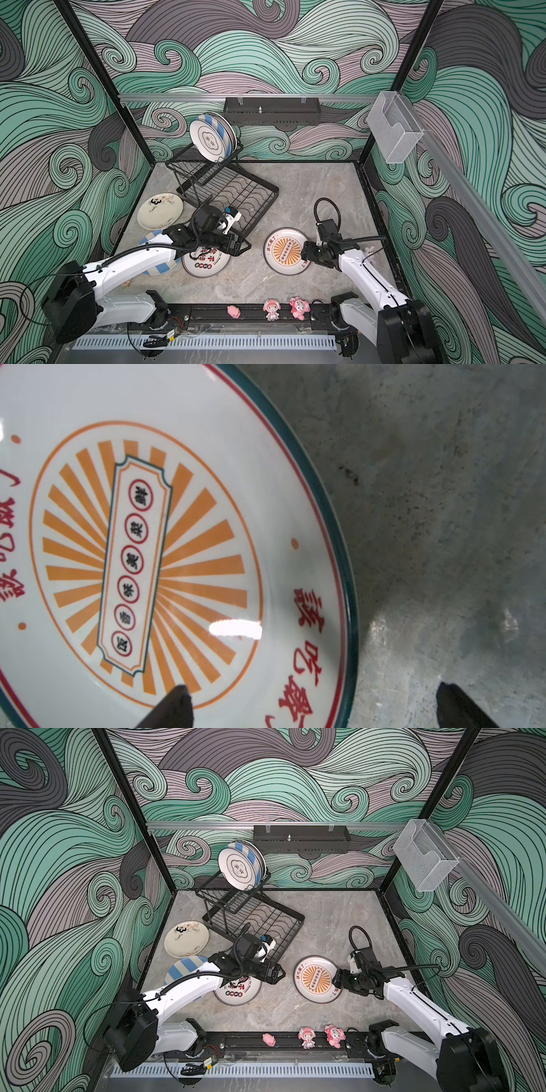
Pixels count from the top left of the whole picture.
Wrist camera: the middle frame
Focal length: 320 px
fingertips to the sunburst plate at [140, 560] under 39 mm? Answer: No
